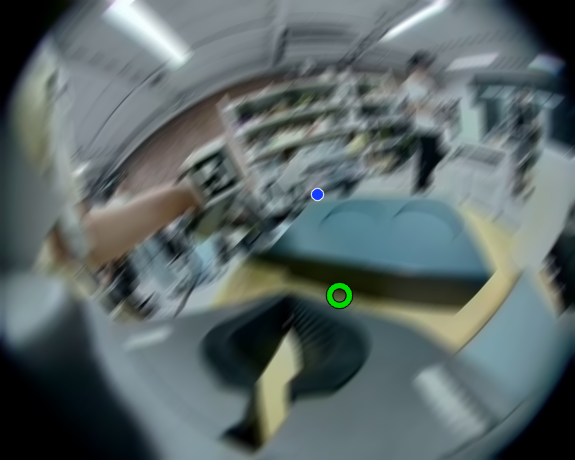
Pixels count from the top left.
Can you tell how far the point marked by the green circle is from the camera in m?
0.163 m
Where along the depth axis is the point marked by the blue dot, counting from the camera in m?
2.410 m
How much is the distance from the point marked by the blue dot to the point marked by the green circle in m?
2.389 m
